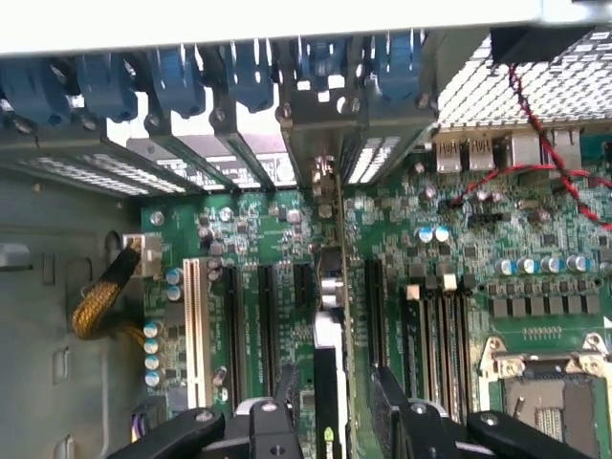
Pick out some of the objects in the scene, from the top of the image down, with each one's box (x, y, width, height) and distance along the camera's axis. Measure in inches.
- blue plastic clip: [373, 31, 49, 72]; 3.9 in
- blue plastic clip: [300, 38, 48, 55]; 4.2 in
- blue plastic clip: [222, 40, 51, 74]; 4.0 in
- blue plastic clip: [147, 45, 59, 75]; 3.9 in
- blue plastic clip: [76, 54, 62, 68]; 4.0 in
- blue plastic clip: [0, 58, 71, 69]; 4.0 in
- green motherboard: [142, 155, 470, 303]; 8.3 in
- black yellow power cable: [72, 239, 72, 106]; 6.1 in

